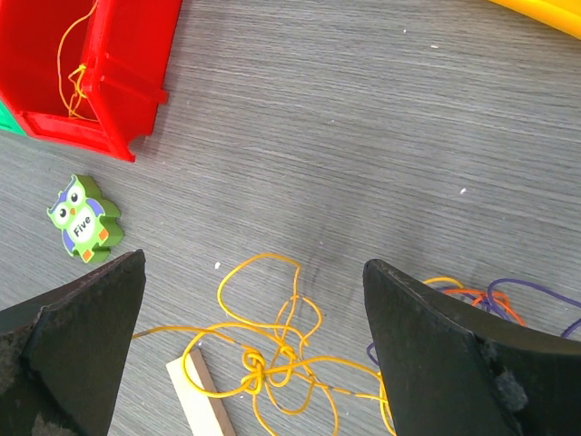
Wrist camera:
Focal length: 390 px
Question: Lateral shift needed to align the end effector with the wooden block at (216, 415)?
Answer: 2.8 cm left

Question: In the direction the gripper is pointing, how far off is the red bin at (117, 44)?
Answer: 18.0 cm

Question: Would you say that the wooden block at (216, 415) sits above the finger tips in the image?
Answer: no

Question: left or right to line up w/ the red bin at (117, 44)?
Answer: left

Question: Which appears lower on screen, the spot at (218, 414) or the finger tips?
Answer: the spot at (218, 414)

